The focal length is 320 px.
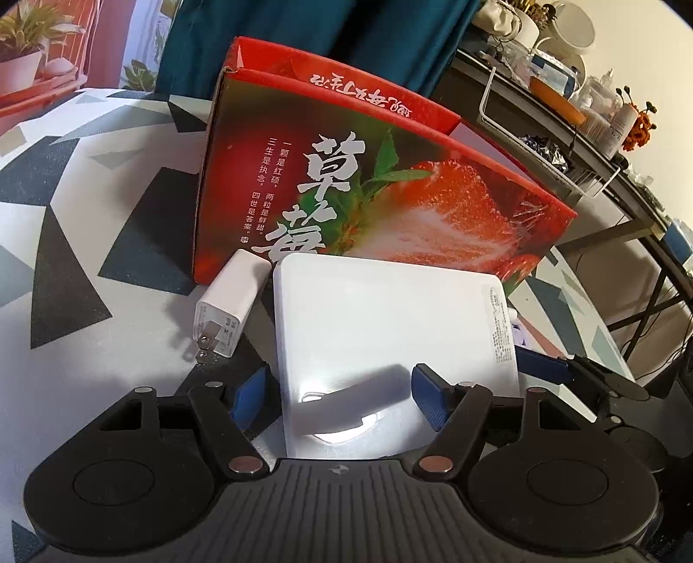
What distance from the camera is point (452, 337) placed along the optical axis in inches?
6.94

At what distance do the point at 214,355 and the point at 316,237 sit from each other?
3.39 inches

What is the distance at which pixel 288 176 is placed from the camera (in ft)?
0.482

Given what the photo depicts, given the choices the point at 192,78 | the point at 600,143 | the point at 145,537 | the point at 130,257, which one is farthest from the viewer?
the point at 600,143

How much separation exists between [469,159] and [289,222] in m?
0.111

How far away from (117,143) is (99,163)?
0.157 feet

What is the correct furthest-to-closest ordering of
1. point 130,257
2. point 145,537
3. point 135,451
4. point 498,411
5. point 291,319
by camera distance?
point 130,257 > point 291,319 > point 498,411 > point 135,451 > point 145,537

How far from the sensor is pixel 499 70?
0.496m

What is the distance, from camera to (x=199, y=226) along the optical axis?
0.507ft

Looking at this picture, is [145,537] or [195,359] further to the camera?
[195,359]

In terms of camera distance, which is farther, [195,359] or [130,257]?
[130,257]

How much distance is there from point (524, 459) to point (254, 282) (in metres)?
0.138

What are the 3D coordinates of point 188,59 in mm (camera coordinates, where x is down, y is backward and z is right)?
(-358, -360, -233)

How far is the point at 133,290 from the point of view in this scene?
6.38 inches

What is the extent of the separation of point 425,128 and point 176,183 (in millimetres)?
207

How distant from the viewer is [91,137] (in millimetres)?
241

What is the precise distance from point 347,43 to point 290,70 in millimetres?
211

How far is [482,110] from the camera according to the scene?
20.66 inches

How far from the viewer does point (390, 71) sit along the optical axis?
427 mm

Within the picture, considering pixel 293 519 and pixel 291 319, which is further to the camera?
pixel 291 319

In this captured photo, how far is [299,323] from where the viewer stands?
14.3 centimetres

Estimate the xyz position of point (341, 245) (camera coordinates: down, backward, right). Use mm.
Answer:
(-29, -193, 1)

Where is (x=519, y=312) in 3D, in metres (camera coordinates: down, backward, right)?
(0.021, -0.321, 0.198)
